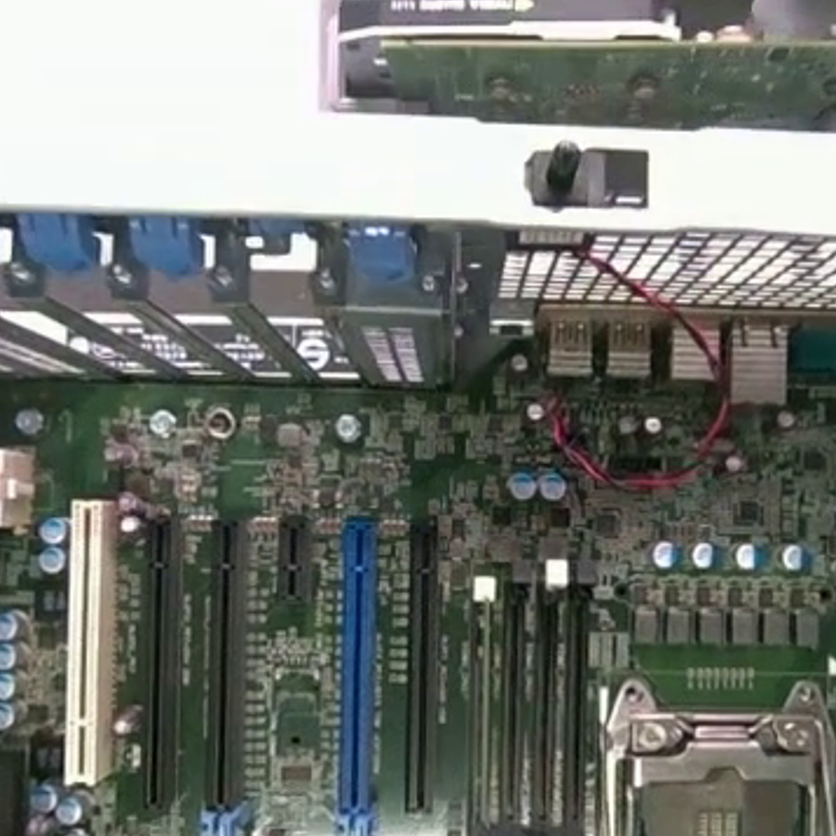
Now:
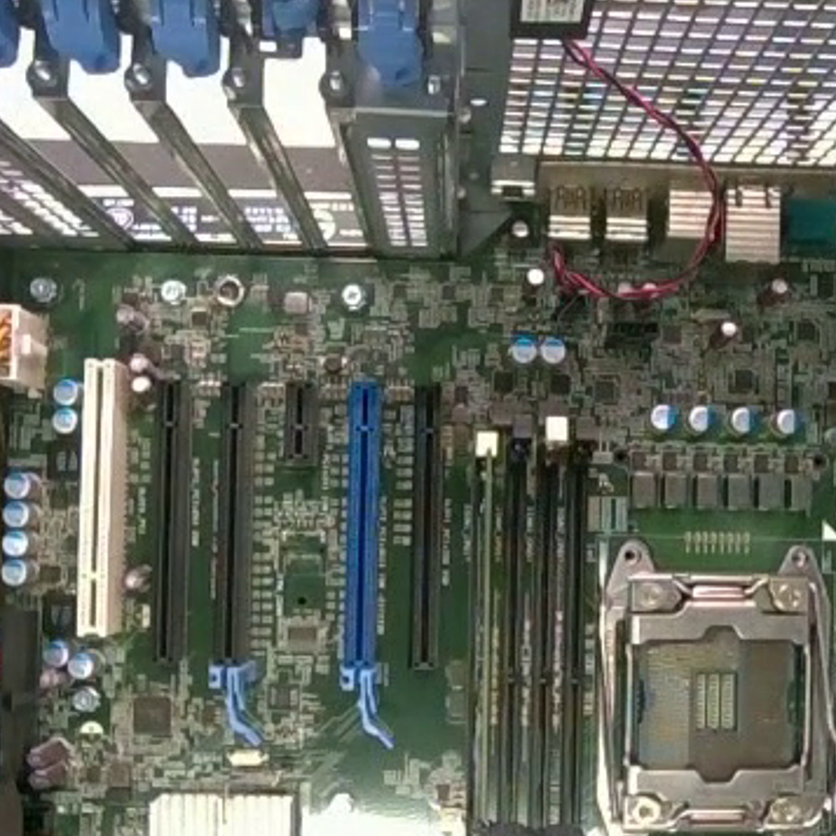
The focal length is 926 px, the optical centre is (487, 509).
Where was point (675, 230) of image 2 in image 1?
[679, 373]
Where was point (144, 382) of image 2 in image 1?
[132, 522]
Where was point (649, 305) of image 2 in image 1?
[652, 438]
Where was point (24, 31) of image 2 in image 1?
[0, 232]
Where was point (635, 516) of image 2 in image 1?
[637, 652]
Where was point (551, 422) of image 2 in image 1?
[551, 565]
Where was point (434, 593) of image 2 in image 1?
[430, 732]
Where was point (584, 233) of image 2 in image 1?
[584, 367]
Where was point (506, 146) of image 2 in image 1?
[505, 293]
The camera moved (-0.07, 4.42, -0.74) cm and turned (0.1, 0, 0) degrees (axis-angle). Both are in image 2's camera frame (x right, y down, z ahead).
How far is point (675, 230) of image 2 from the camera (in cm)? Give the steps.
Match in image 1: (679, 373)
Lens distortion: small
Without the rotation = (679, 373) rotated by (-0.1, 0, 0) degrees = (679, 375)
Parallax in y = 375 - 230 = 145 px
Pixels from centre = 375 - 509 = -134 px
Depth = (focal length * move down - pixels from centre * move ahead) / parallax = (926 * 4.42 - (-134) * (-0.74)) / 145 = (4092.92 - 99.16) / 145 = 3993.76 / 145 = 27.5 cm
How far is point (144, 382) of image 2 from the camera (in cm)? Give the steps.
Match in image 1: (132, 522)
Lens distortion: small
Without the rotation = (132, 522) rotated by (-0.1, 0, 0) degrees = (132, 524)
Parallax in y = 524 - 382 = 142 px
Pixels from centre = 524 - 509 = 15 px
Depth = (focal length * move down - pixels from centre * move ahead) / parallax = (926 * 4.42 - 15 * (-0.74)) / 142 = (4092.92 - (-11.1)) / 142 = 4104.02 / 142 = 28.9 cm
